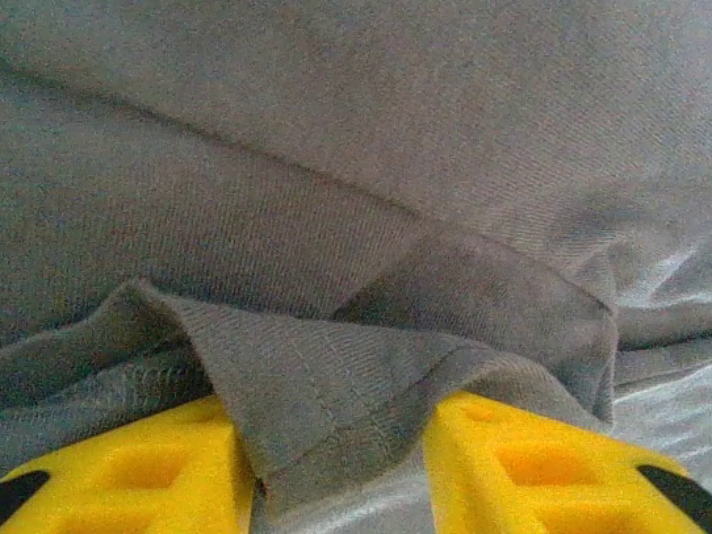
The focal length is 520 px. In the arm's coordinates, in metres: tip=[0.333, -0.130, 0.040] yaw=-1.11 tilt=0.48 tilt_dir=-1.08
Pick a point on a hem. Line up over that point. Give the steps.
Hem: at (318, 396)
Spot straight below the gripper: (341, 415)
Error right in the picture ~ -0.008 m
Error up in the picture ~ 0.012 m
Picture right, in the arm's axes = (cos(yaw), sin(yaw)) = (cos(-1.11), sin(-1.11)) = (0.445, -0.896)
Picture up, in the arm's axes = (-sin(yaw), cos(yaw)) = (0.896, 0.445)
Move = error right * picture right + error up * picture up = -0.008 * (0.445, -0.896) + 0.012 * (0.896, 0.445) = (0.007, 0.013) m
New position = tip + move = (0.333, -0.130) + (0.007, 0.013) = (0.340, -0.117) m
Length of the move = sqrt(0.007**2 + 0.013**2) = 0.015 m
Lined up before moving (within 0.02 m)? 0.015 < 0.02, so yes
